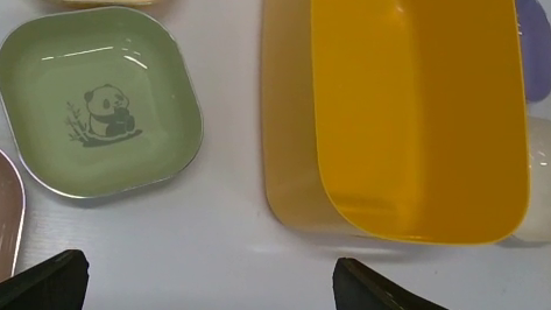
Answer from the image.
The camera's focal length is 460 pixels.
Query: If the image is split into two equal columns numbered 0 and 1 from the right, which holds the green panda plate at (94, 87), column 0 or column 1?
Result: Column 1.
Query: Compared with the spot now at the image centre, does the purple plate at (535, 32) slip out of the picture later or earlier when the camera turns left?
Result: Earlier.
